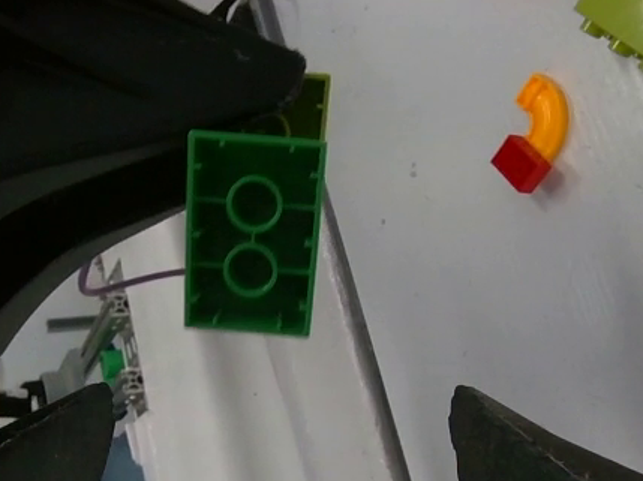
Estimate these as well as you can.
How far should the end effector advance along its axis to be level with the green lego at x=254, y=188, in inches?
1.4
